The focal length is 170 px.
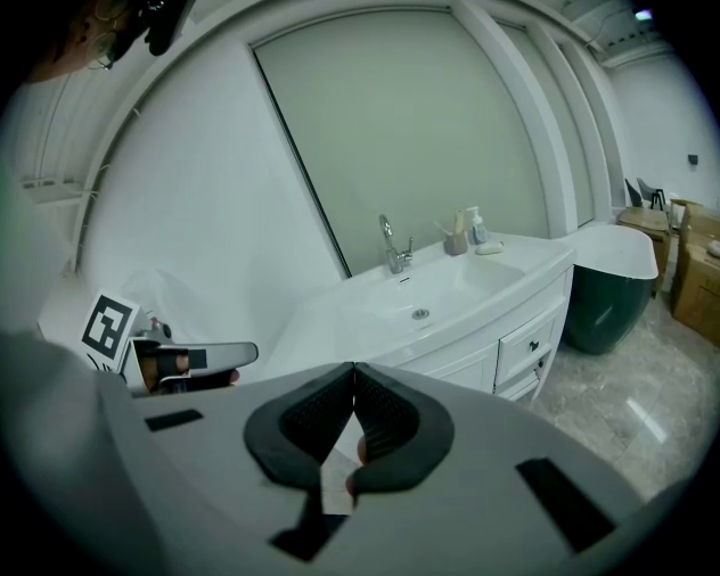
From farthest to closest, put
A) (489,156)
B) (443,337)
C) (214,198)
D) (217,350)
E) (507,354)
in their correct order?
1. (489,156)
2. (214,198)
3. (507,354)
4. (443,337)
5. (217,350)

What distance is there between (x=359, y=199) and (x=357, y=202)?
0.017 m

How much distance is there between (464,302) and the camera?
596mm

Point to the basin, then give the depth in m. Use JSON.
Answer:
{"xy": [426, 299], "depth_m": 0.706}

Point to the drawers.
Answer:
[526,344]

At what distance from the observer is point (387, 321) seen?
0.691 metres

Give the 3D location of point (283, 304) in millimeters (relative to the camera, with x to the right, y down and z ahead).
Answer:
(-398, 87, 847)

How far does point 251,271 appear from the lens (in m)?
0.786

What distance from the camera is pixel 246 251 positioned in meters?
0.751

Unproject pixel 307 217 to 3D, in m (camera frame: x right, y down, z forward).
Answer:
(-0.235, -0.311, 0.713)

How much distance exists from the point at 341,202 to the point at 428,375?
2.761 feet

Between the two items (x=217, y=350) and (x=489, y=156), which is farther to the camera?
(x=489, y=156)

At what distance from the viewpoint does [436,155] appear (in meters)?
0.746

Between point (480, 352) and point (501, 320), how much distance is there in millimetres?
103

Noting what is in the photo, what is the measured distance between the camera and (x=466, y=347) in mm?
383

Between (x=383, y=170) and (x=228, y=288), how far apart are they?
3.440ft

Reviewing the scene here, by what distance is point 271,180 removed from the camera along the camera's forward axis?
648 millimetres

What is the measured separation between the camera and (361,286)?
774 millimetres

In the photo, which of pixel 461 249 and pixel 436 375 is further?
pixel 461 249
